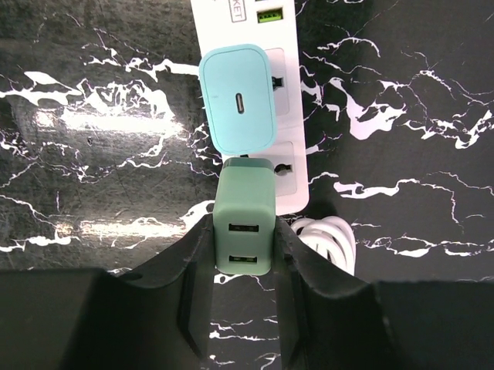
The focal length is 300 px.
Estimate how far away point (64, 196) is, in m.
0.205
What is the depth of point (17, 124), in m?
0.182
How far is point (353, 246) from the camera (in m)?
0.222
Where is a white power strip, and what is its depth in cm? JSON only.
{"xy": [225, 22], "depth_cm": 14.3}
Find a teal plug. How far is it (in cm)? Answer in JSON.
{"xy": [244, 216], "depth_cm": 12.6}
